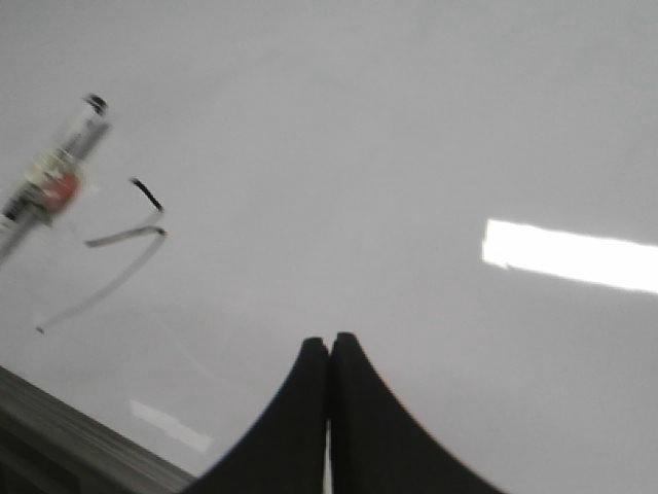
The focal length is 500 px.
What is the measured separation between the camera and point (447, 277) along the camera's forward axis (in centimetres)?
24.7

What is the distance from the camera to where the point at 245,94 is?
0.353 metres

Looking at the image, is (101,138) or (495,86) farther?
(101,138)

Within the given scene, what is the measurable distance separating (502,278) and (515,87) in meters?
0.116

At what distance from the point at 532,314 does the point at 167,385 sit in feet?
0.606

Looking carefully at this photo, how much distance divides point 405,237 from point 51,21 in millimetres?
442

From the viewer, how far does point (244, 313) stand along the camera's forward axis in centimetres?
27.2

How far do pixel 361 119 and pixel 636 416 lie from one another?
20.7 cm

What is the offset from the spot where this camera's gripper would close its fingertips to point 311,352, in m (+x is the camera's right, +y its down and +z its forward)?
(-0.005, -0.008, -0.014)

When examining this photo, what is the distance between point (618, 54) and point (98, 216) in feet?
1.087

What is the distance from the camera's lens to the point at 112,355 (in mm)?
282

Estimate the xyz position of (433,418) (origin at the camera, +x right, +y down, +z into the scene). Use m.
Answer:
(0.043, 0.079, 0.219)

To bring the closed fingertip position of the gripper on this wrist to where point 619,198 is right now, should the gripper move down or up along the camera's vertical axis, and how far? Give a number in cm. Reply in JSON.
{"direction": "up", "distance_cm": 5.0}

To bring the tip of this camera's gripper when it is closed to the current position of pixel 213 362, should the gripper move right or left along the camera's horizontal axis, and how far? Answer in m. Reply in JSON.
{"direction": "left", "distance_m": 0.063}

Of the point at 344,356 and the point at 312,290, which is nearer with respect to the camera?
the point at 344,356

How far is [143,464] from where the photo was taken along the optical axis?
0.243m

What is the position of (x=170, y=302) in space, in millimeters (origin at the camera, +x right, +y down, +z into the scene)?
(-93, 38, 290)

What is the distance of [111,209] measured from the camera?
341mm

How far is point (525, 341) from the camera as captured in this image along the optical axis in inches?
8.77

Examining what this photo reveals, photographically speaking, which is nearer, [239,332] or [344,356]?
[344,356]

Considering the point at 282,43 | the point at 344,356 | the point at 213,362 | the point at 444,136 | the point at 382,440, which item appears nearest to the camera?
the point at 382,440

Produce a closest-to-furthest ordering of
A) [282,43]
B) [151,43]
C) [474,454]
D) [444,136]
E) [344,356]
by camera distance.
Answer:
[344,356], [474,454], [444,136], [282,43], [151,43]

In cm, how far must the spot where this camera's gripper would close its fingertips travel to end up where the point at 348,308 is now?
13.8

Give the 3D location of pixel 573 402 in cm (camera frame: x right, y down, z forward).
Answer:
(9.7, 6.8, 20.6)

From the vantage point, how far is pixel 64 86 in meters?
0.430

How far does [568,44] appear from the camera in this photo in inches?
11.37

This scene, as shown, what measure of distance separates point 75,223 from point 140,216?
52 millimetres
